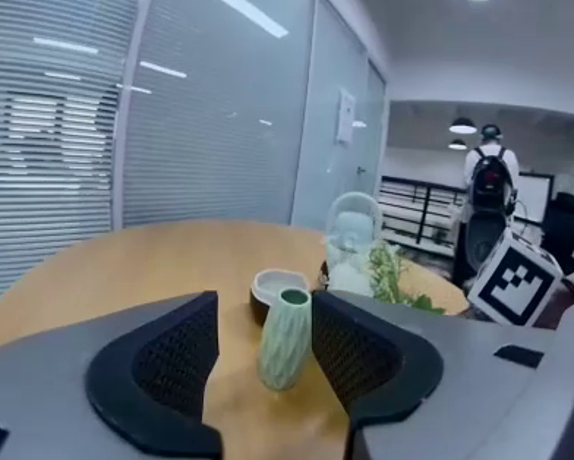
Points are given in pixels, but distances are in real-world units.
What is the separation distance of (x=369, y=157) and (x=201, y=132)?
2.210 m

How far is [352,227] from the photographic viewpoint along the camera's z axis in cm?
34.6

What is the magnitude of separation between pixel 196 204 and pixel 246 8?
1013mm

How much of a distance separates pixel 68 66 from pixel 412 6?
3.969 metres

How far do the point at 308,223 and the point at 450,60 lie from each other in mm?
2989

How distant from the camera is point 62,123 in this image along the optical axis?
0.419 m

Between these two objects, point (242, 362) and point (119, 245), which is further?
point (119, 245)

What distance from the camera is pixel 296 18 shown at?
3.262 feet

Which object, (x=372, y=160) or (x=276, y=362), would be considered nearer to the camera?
(x=276, y=362)

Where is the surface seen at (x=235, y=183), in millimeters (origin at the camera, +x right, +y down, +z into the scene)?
(-257, -225, 1055)

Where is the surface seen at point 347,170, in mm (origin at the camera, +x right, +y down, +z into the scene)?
(598, -559, 2073)

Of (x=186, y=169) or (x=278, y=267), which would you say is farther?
(x=186, y=169)

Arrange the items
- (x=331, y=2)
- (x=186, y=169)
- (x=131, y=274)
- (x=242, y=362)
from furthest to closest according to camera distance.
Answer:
(x=331, y=2), (x=186, y=169), (x=131, y=274), (x=242, y=362)

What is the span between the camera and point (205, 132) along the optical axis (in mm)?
835

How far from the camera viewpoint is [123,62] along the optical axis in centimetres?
48.3

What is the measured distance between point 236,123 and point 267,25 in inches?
23.65

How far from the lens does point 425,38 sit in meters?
2.175

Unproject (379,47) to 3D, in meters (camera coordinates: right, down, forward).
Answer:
(1.239, -2.173, 2.089)

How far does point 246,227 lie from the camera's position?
2.708 ft

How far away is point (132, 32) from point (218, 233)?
0.782m

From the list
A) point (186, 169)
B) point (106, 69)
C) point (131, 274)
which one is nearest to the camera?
point (131, 274)

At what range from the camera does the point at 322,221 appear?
75.44 inches

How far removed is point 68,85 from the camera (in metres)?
0.384
